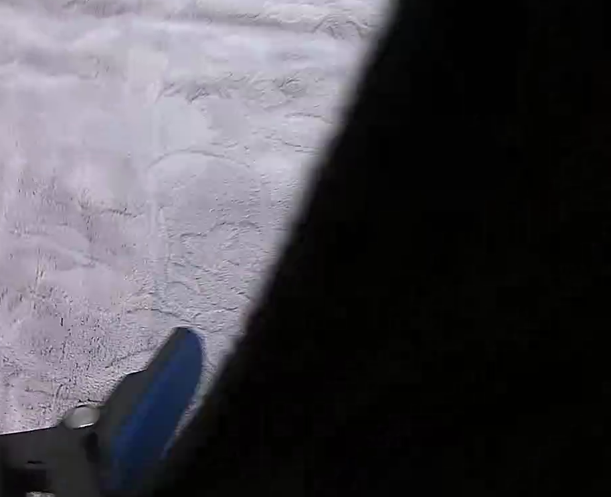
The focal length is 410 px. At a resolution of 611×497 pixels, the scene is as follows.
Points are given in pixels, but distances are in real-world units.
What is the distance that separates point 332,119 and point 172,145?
3.11 inches

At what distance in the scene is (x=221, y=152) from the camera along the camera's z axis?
176mm

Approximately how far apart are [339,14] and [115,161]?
17.2 cm

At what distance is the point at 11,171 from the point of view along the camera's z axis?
145 mm

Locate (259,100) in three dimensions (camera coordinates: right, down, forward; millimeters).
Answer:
(-23, -71, 192)

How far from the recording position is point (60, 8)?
18.3 centimetres

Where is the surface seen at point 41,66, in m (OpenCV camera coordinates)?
(-0.139, -0.089, 0.167)

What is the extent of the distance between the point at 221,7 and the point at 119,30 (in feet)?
0.208

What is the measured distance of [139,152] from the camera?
0.546ft

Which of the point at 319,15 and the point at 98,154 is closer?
the point at 98,154

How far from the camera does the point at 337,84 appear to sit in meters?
0.210

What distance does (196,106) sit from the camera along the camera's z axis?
0.182 metres

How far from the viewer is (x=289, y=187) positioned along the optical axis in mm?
179

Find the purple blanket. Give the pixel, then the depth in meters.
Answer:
(79, 130), 0.162 meters

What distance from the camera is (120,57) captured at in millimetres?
183

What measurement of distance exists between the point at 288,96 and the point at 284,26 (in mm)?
60
